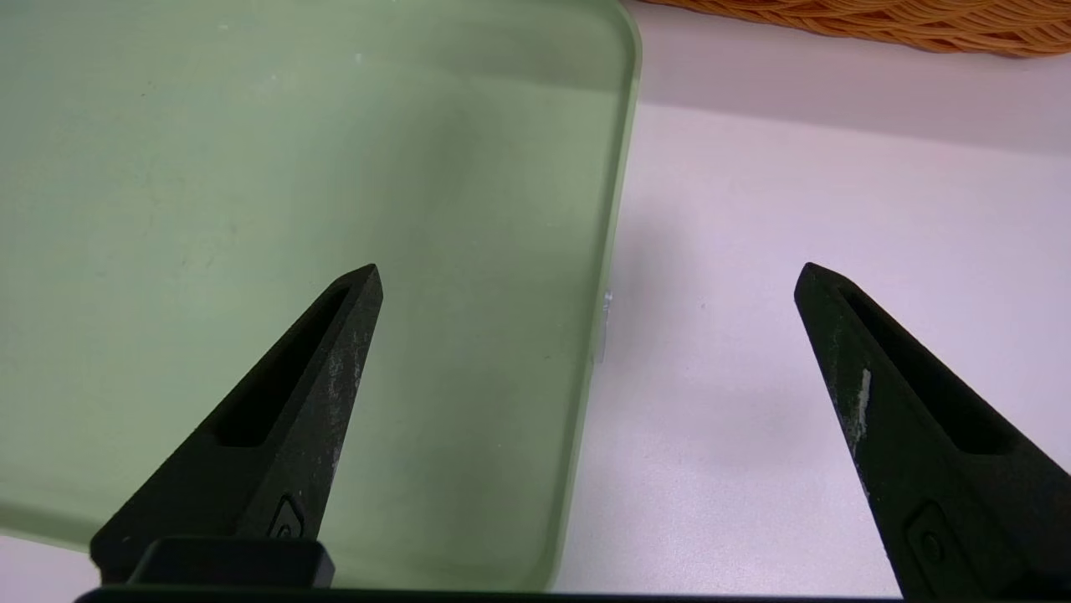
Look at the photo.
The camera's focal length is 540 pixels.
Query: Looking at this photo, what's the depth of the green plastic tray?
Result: 24.6 centimeters
